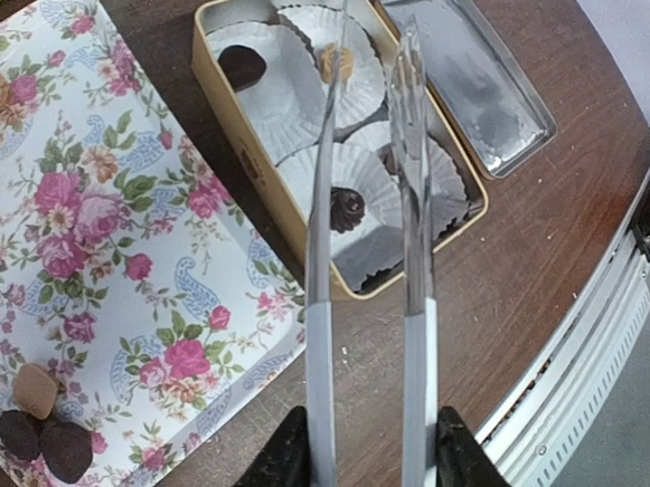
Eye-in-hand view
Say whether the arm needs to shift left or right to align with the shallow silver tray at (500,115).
Right.
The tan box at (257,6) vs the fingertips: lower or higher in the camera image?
Higher.
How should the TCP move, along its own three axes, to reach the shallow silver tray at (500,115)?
Right 0.118 m, up 0.049 m, forward 0.275 m.
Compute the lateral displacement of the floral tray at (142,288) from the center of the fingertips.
Left 0.126 m.
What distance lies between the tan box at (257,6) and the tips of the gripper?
Around 0.241 m.
